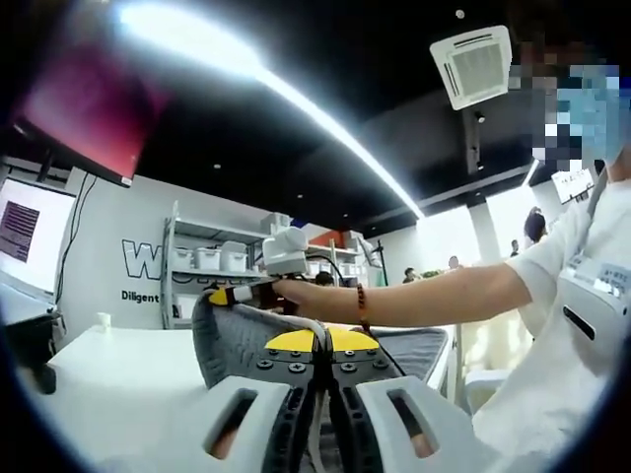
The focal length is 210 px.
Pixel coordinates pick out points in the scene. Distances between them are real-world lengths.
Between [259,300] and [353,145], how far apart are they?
2.555 m

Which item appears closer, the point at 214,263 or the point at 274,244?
the point at 274,244

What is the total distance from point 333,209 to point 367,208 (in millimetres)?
691

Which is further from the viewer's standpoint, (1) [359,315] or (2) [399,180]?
(2) [399,180]

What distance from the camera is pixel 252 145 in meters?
2.228

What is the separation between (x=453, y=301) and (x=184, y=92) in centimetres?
234.5

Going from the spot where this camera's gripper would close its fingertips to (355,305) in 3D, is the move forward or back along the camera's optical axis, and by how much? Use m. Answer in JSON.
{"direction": "forward", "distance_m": 0.160}

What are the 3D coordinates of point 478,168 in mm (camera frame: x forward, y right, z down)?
(2959, 3053, -1286)

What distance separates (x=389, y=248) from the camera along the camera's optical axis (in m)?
5.329

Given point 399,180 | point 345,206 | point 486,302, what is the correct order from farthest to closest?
point 345,206 > point 399,180 > point 486,302

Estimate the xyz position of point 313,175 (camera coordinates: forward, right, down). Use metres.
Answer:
(2.944, -0.082, -0.863)

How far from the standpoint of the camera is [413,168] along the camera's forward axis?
9.783ft

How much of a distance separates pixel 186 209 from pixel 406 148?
317.9 cm

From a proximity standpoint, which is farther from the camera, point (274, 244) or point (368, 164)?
point (368, 164)

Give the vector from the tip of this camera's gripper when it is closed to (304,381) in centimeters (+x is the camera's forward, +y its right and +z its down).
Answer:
(-6.3, -0.3, 0.2)

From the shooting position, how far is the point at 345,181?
10.397 feet

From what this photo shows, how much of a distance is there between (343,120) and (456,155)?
6.659 ft

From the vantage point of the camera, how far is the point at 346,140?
2.386 m

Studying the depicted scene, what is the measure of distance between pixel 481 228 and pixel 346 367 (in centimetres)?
565.2

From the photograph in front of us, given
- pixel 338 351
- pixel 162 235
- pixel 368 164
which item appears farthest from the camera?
pixel 368 164

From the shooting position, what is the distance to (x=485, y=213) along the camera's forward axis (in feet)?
13.140

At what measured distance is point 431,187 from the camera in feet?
11.530

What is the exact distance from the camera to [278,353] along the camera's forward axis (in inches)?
3.12

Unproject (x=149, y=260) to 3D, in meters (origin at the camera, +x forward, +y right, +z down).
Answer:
(1.896, -2.048, 0.306)

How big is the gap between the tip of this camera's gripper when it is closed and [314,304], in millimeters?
173

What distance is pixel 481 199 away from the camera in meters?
4.007

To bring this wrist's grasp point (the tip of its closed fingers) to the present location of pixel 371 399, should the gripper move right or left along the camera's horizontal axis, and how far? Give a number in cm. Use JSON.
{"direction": "right", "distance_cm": 1.9}
